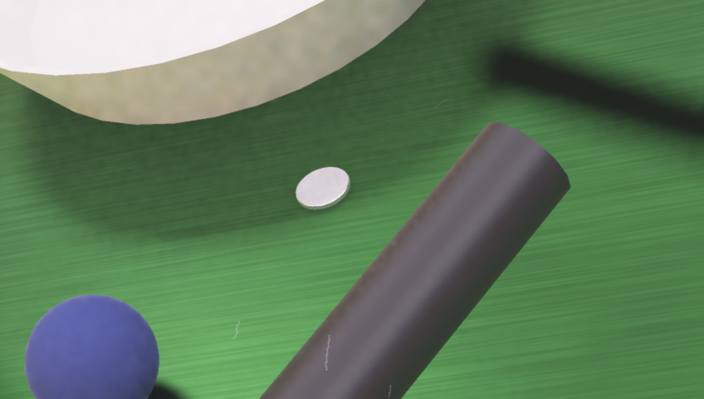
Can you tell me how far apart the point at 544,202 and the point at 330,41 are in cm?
24.3

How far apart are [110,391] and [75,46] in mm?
221

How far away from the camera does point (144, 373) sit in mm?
438

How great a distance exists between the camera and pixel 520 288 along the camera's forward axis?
444 mm

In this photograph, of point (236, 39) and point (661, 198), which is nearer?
point (661, 198)

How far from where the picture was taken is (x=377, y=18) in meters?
0.54

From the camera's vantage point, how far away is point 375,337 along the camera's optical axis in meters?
0.29

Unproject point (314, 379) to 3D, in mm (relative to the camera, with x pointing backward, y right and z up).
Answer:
(-284, -7, -34)

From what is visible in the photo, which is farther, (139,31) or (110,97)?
(139,31)

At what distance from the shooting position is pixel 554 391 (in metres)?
0.41

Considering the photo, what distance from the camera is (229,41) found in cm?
50.5

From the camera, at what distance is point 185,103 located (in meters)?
0.54

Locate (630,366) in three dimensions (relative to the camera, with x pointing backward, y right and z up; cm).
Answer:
(-41.0, 7.7, -4.6)

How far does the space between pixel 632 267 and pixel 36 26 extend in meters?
0.31

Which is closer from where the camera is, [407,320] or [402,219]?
[407,320]

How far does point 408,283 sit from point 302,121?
0.825 feet

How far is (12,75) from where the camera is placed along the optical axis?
547 mm
